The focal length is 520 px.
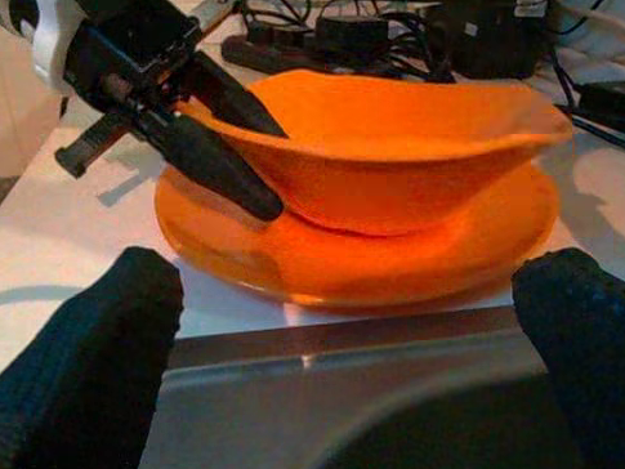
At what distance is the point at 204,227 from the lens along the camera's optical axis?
0.799 ft

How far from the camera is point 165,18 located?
23.4cm

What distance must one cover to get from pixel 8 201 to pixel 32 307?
11.1cm

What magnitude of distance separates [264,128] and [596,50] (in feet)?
1.558

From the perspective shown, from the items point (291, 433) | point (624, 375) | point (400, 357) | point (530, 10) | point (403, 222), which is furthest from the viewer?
point (530, 10)

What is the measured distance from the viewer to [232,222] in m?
0.256

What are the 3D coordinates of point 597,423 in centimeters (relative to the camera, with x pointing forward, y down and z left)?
(7.5, 2.8, -4.2)

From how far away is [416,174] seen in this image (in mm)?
202

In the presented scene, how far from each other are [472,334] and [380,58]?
0.395m

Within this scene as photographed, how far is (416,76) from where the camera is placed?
0.544 m

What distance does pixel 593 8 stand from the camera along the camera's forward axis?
0.557 metres

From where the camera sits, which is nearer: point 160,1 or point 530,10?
point 160,1

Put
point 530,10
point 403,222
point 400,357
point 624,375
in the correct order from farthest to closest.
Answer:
point 530,10 → point 403,222 → point 400,357 → point 624,375

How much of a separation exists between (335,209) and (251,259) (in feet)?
0.144

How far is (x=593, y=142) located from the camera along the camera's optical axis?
0.426 metres

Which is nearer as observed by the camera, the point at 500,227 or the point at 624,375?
the point at 624,375

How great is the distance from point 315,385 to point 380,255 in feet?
0.280

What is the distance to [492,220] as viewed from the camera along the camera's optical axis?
26.6 cm

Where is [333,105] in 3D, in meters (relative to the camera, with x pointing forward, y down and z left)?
(0.327, -0.082, -0.013)

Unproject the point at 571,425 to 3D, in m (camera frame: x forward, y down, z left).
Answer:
(0.082, 0.031, -0.042)

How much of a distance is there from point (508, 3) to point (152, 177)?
18.54 inches

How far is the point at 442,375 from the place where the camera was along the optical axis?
18.5 cm

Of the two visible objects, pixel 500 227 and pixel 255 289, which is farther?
pixel 500 227
